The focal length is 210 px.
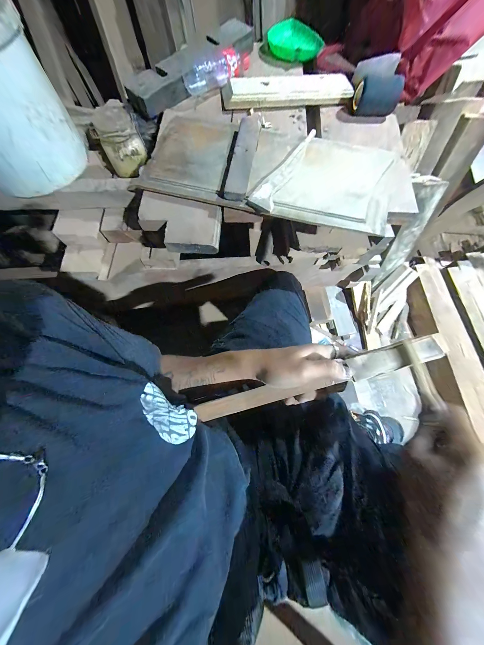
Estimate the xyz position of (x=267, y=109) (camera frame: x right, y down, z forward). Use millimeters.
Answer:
(75, -613, 598)

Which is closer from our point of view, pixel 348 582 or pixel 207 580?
pixel 207 580

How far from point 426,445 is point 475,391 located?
1.16 metres

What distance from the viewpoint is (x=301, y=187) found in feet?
1.55

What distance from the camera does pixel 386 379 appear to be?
100.7cm

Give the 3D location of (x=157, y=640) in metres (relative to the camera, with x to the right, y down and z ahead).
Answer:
(-0.057, 0.214, 0.140)

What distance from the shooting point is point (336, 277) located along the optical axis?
0.80 m

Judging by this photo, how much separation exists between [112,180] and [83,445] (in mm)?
657

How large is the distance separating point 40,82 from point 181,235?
1.382ft

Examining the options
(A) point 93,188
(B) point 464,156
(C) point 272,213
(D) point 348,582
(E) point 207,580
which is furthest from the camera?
(B) point 464,156

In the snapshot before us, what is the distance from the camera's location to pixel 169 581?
0.16 metres

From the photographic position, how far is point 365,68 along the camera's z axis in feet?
1.88

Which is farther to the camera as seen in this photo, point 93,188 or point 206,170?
point 93,188

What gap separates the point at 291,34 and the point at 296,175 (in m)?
0.62

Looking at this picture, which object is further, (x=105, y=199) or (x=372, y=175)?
(x=105, y=199)

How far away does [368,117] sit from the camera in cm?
59.2

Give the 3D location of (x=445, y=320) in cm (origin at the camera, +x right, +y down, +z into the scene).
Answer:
(101.6, -0.8, 103.6)

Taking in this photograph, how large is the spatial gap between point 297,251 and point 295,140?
26.9 cm

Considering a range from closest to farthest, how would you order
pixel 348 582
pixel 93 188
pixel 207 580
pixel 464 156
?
pixel 207 580
pixel 348 582
pixel 93 188
pixel 464 156

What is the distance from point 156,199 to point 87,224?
10.14 inches

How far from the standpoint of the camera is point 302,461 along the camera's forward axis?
0.30 m

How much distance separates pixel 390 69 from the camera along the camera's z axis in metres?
0.56

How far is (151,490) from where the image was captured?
18.8 cm
